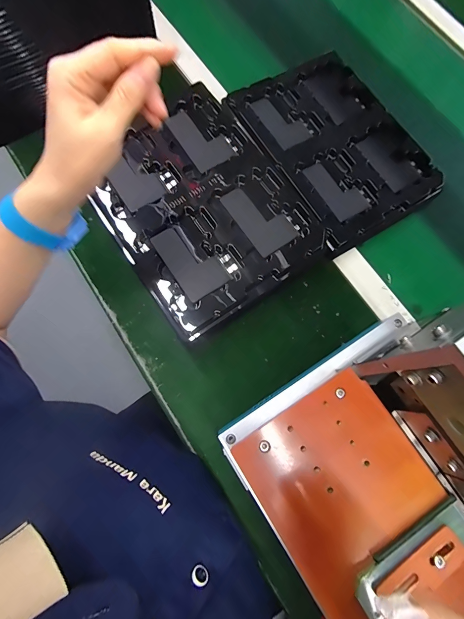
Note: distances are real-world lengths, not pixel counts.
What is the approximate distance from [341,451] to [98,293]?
34.3cm

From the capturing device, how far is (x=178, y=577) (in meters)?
0.208

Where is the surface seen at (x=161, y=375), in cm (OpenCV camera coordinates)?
(-8.9, 8.3, 40.1)

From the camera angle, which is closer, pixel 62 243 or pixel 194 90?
pixel 62 243

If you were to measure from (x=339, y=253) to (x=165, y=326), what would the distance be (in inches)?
10.21

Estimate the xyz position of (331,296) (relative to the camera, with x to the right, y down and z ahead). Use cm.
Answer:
(13.7, -1.8, 43.4)

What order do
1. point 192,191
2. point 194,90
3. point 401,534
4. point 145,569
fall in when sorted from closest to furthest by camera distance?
point 145,569 < point 401,534 < point 192,191 < point 194,90

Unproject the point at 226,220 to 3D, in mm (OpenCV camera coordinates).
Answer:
(-7, -107, 383)

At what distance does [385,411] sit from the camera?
0.944 feet

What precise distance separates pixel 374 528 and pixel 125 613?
205 millimetres

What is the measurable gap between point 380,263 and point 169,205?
303 mm

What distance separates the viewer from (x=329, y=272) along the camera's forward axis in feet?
1.439

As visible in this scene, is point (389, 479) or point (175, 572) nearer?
point (175, 572)

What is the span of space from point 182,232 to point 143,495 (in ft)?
0.900

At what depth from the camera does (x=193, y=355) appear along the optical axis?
0.407 metres

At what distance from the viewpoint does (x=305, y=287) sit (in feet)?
1.427

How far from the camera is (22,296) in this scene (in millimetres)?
343

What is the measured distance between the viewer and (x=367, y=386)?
0.293 meters

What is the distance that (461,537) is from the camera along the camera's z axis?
0.841 ft

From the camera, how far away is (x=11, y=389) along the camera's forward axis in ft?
0.854

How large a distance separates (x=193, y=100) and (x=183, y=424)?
42.3 centimetres

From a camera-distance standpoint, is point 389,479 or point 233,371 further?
point 233,371

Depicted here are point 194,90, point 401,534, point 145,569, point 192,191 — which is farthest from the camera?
point 194,90
